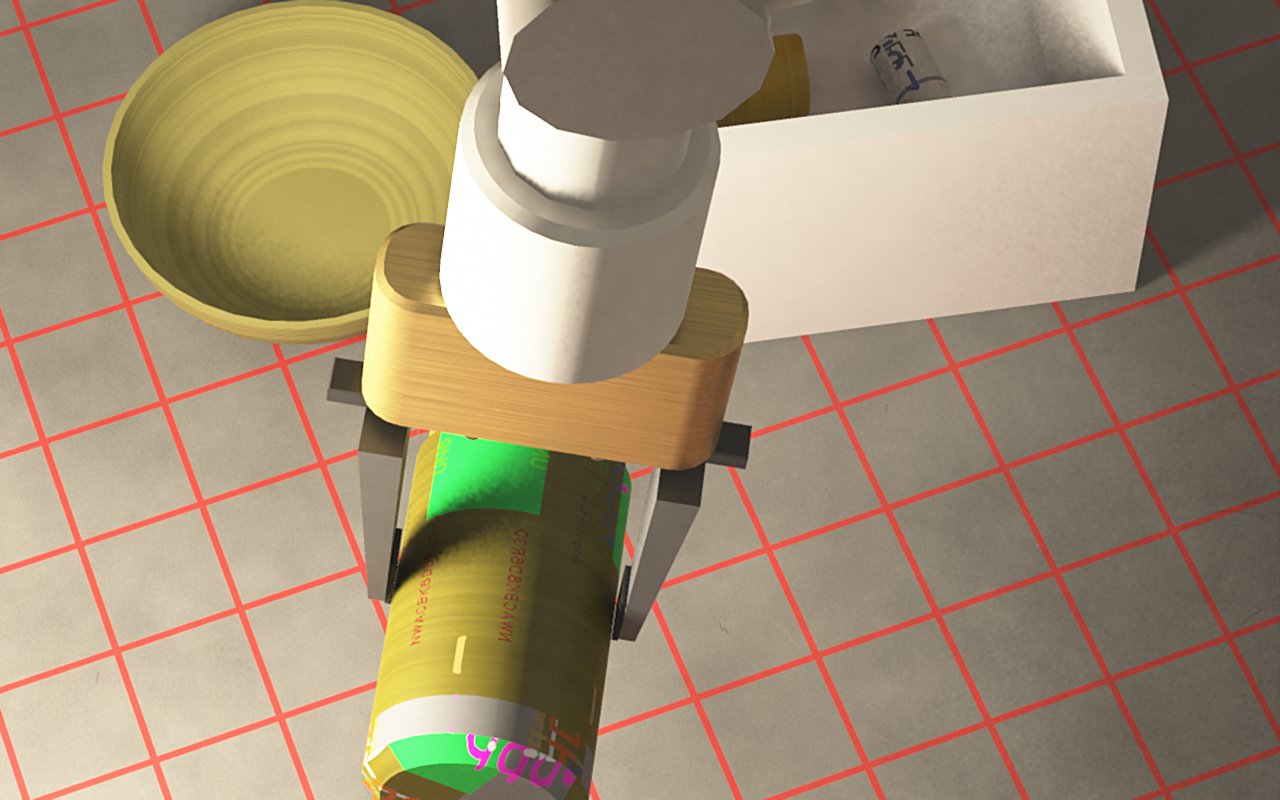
- How far away from the viewer does the bowl near [284, 163] sit? (in centimeters)
- Around 141 cm
- Could you tell me how far apart the bowl near [284, 163] and the jar near [498, 625] really are? (in centimeters)
- Around 39 cm
- In this picture, how far from the camera is the jar near [498, 625]? (in centimeters)
- Around 106 cm
- What's the z-distance of the spot at pixel [661, 374] from the camera? (in centimeters)
- Around 97 cm
- The spot at pixel [979, 111] or the spot at pixel [437, 631], which one's closer?
- The spot at pixel [437, 631]
- distance from the spot at pixel [681, 212] to the spot at pixel [437, 631]? (in centimeters)
- Around 21 cm
- Who is nearer to the camera, the spot at pixel [188, 250] or the spot at pixel [681, 212]?
- The spot at pixel [681, 212]
- How far away does the spot at pixel [773, 511] sit from the point where this was shot? (in centimeters)
- Around 134 cm
